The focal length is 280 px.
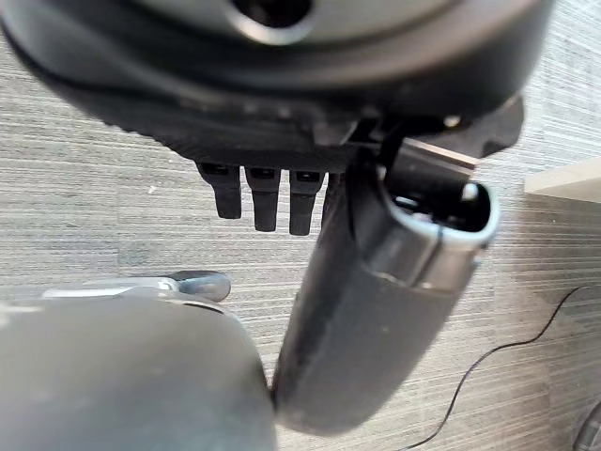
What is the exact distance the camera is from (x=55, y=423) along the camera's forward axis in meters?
0.082

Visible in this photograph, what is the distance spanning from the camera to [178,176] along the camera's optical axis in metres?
0.614

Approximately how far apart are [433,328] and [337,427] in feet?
0.158

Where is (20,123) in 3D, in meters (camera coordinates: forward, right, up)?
(0.544, -0.567, 0.219)

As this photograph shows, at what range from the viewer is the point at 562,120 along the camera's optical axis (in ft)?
3.089

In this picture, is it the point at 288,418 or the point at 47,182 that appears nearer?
the point at 288,418

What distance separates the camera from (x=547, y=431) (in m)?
0.847

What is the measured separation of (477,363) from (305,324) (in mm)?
910

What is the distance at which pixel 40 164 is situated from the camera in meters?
0.552

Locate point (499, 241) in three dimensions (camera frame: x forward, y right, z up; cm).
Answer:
(83.5, 54.4, -1.2)

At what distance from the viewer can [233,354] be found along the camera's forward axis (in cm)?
12.0

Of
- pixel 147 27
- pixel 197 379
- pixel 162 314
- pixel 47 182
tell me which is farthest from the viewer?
pixel 47 182

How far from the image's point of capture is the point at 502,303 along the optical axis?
0.827 meters

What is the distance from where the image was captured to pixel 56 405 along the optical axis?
8.6cm

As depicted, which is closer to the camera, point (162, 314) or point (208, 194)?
point (162, 314)

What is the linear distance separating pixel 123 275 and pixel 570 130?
137.4 cm

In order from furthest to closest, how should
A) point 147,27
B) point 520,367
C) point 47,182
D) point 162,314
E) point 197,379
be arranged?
point 520,367 → point 47,182 → point 162,314 → point 197,379 → point 147,27

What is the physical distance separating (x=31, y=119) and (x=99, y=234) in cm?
25.5

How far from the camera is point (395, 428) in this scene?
710 millimetres

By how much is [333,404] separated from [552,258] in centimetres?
109.9

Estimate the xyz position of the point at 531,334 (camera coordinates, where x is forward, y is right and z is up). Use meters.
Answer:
(0.849, 0.650, -0.293)

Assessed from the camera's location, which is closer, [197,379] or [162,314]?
[197,379]

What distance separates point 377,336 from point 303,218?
4.41 inches
